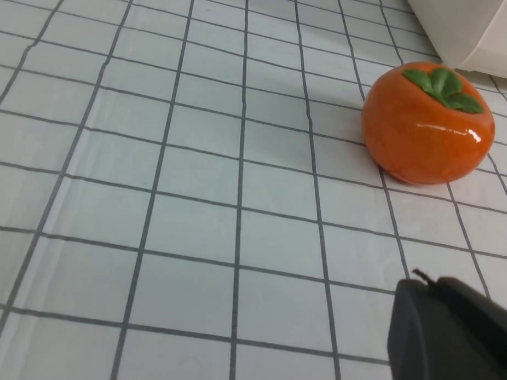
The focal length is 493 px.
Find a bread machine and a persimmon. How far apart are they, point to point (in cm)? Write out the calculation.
Bread machine: at (501, 25), depth ≈ 37.4 cm
Persimmon: at (427, 123), depth ≈ 27.5 cm
Offset across the image ≈ 12.8 cm
Depth offset = 37.4 - 27.5 = 9.9 cm
Distance = √(offset across the image² + depth offset²) = √(12.8² + 9.9²) = 16.2 cm
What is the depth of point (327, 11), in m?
0.455
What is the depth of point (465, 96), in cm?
30.0
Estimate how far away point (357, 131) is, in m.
0.338
